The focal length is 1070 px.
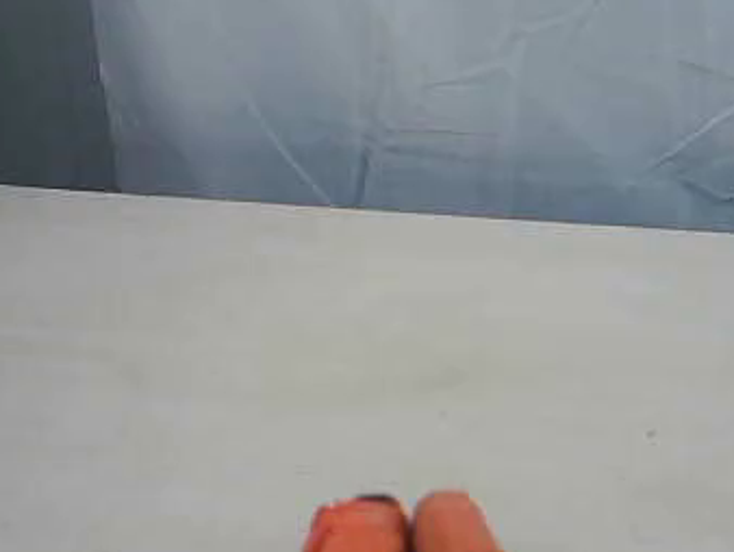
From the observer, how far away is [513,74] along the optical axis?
2.362ft

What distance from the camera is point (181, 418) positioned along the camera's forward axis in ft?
1.614

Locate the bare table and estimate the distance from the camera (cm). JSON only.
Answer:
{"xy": [94, 472], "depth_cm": 45.5}

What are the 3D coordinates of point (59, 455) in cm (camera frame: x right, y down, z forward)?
(-13.2, 7.7, 46.6)

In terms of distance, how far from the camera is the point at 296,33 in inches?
28.67

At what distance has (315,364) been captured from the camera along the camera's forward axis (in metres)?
0.536

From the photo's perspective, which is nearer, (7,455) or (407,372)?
(7,455)

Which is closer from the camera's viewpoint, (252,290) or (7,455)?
(7,455)

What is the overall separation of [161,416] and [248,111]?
0.321m

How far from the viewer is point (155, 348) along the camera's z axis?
54.7 centimetres

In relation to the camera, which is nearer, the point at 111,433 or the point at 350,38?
the point at 111,433

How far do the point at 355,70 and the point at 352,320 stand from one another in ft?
0.747

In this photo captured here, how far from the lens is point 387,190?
2.537 ft

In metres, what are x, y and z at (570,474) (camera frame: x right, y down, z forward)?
(0.088, 0.086, 0.458)

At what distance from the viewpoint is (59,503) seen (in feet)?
1.436

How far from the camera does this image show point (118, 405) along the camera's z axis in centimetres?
50.0

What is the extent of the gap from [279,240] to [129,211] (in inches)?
4.20

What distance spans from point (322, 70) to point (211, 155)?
0.350 ft
